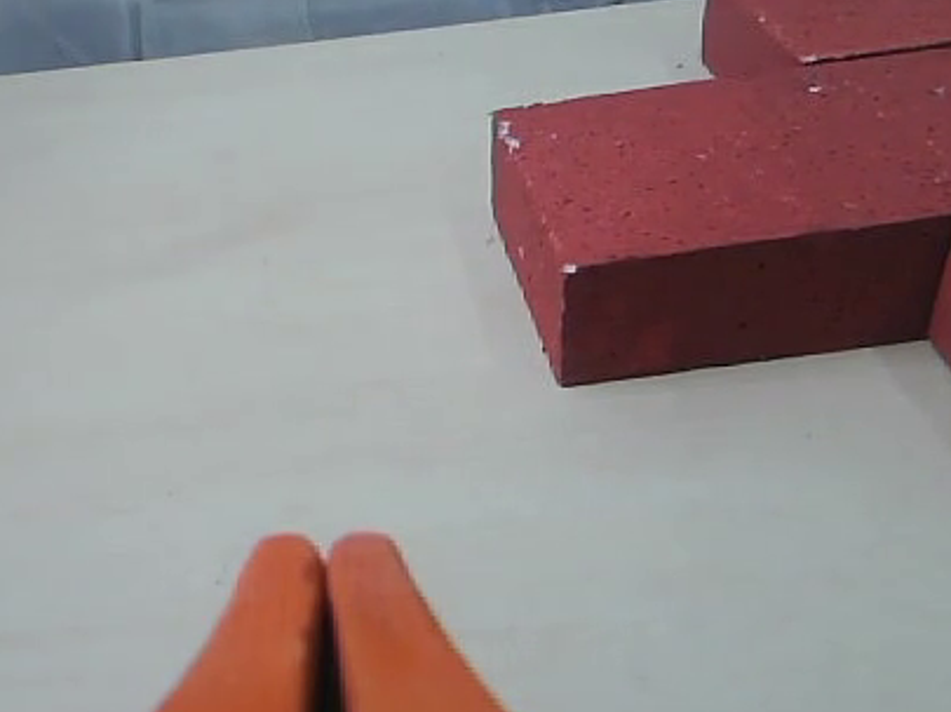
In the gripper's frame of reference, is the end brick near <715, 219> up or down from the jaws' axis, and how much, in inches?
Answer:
down 1.3 inches
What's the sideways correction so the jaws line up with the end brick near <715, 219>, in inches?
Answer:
right 5.3 inches
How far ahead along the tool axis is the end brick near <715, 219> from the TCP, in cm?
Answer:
27.6 centimeters
